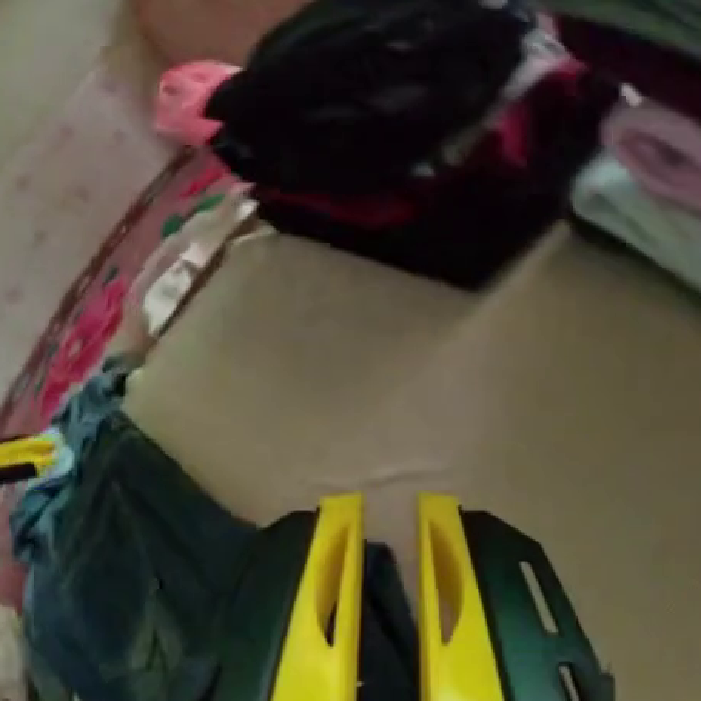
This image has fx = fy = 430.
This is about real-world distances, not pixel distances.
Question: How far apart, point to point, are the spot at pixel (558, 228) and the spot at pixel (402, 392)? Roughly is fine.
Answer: 212 millimetres.

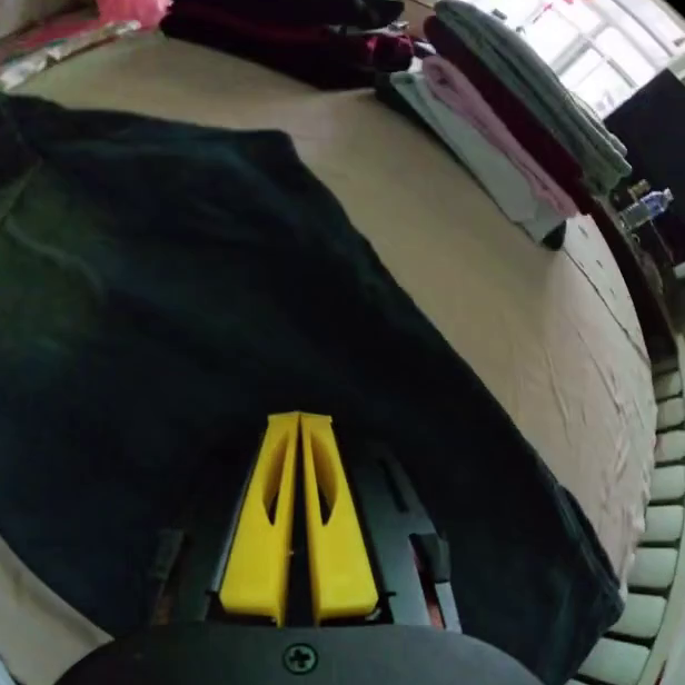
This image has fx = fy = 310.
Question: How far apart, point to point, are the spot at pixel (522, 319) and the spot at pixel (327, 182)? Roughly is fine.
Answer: 282 millimetres.

